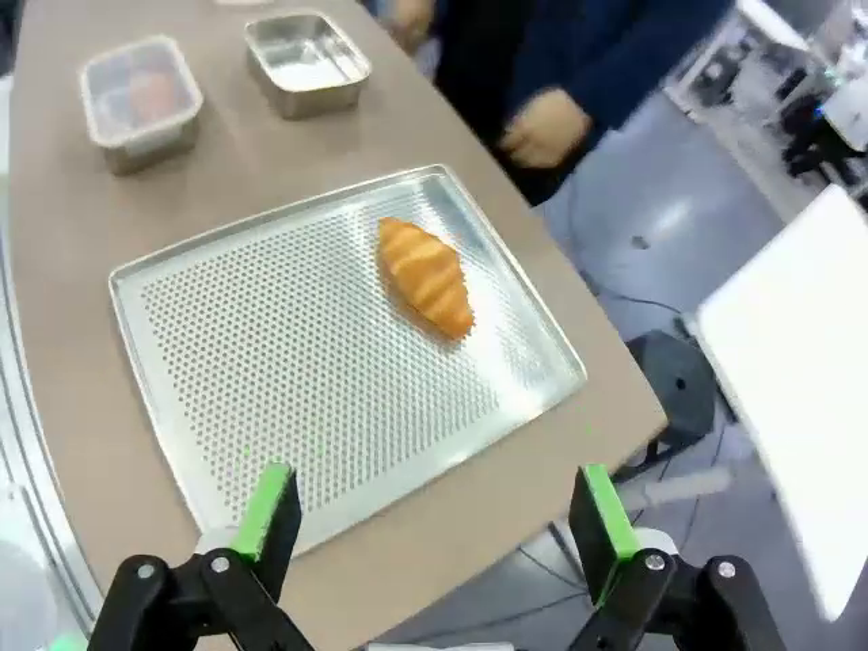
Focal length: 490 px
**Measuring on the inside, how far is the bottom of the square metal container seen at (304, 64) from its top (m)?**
0.055 metres

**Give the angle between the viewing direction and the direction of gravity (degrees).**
30°

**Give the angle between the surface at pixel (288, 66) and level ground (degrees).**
1°

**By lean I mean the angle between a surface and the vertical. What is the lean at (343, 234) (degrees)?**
89°

